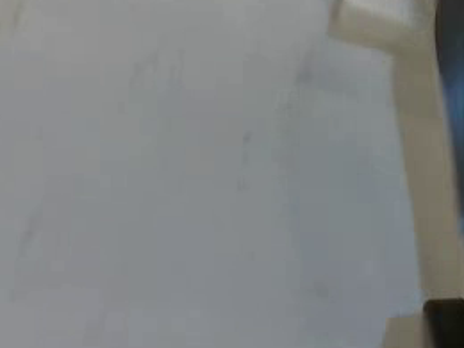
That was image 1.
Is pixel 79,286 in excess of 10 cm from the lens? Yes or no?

Yes

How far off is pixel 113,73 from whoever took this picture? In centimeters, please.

It's about 23.9 cm away.

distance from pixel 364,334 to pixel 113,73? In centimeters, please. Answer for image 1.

Roughly 7.9 cm.

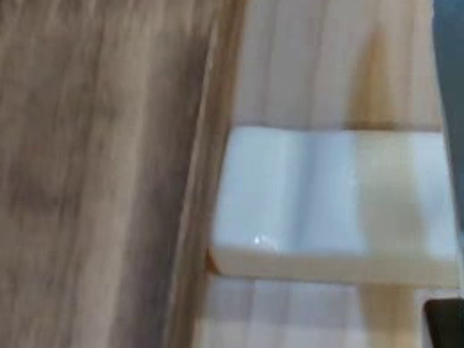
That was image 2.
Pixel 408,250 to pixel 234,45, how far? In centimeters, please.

It's about 8.4 cm.

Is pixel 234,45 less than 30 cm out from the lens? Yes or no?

Yes

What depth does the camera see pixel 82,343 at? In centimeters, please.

Its depth is about 20.4 cm.

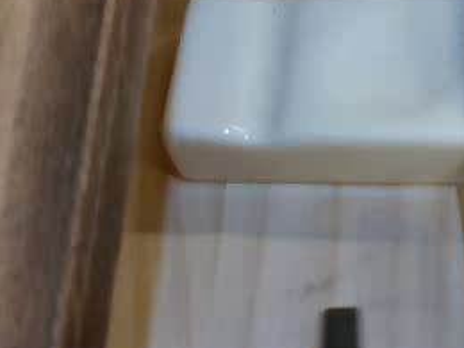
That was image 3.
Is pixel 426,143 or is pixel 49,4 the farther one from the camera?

Pixel 426,143 is deeper.

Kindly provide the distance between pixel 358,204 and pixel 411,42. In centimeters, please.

Straight line: 4.1 cm.

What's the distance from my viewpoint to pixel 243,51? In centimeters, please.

Approximately 25.1 cm.

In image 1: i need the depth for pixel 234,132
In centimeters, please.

I'd estimate 23.2 cm.

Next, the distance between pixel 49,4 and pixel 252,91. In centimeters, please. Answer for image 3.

About 9.6 cm apart.

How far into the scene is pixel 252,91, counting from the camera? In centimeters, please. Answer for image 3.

24.7 cm, roughly.

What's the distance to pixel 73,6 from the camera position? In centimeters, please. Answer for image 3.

I'd say 15.5 cm.

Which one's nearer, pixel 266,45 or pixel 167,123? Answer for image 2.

Pixel 167,123 is closer.

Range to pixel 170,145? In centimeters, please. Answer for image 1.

23.4 cm.

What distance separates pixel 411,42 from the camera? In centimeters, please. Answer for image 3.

Depth: 24.2 cm.

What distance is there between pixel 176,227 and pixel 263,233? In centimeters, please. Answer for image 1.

Looks like 1.9 cm.

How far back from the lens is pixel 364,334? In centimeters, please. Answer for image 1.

It's roughly 21.9 cm from the lens.

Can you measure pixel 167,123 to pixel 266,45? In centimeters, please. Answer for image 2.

roughly 14.0 cm

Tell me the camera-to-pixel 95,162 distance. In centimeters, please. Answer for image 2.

21.9 cm, roughly.

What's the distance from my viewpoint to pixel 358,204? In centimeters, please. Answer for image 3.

Its depth is about 25.4 cm.

